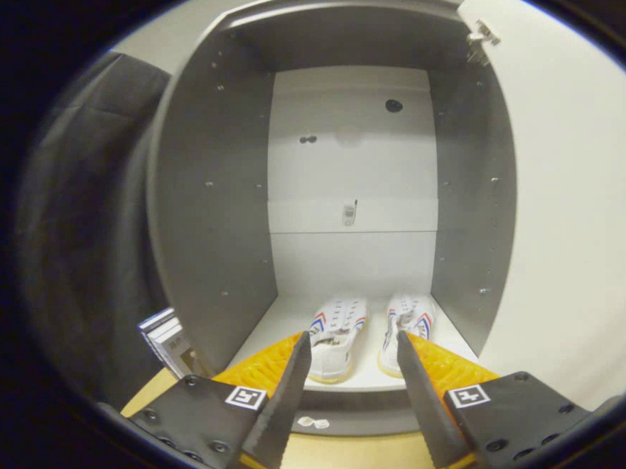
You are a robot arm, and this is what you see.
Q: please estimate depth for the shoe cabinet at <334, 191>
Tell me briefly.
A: 45.4 centimetres from the camera.
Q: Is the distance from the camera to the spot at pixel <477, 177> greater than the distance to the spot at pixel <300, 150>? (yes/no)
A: no
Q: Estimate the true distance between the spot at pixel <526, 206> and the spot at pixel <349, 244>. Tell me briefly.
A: About 34.6 centimetres apart.
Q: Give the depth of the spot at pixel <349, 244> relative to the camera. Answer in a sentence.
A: I'd estimate 46.6 centimetres.
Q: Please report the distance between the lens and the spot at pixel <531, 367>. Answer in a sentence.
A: The camera is 10.2 centimetres from the spot at pixel <531, 367>.
